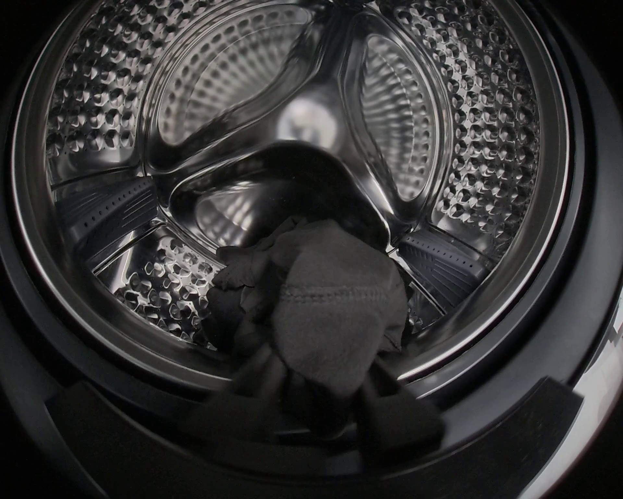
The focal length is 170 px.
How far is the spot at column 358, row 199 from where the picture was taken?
25.5 cm
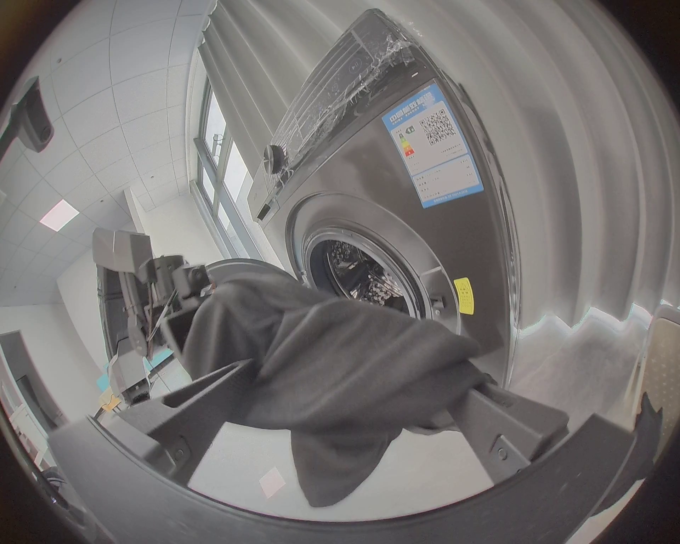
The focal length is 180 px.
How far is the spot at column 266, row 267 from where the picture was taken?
50.4 cm
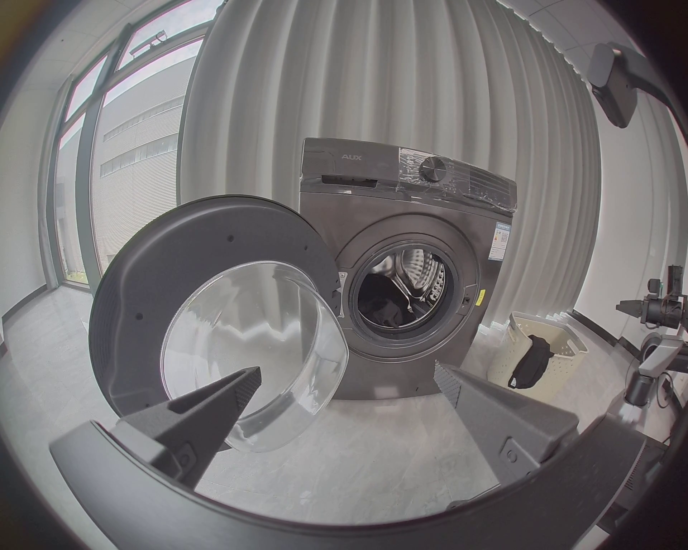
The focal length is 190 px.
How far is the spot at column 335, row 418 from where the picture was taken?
56.7 cm
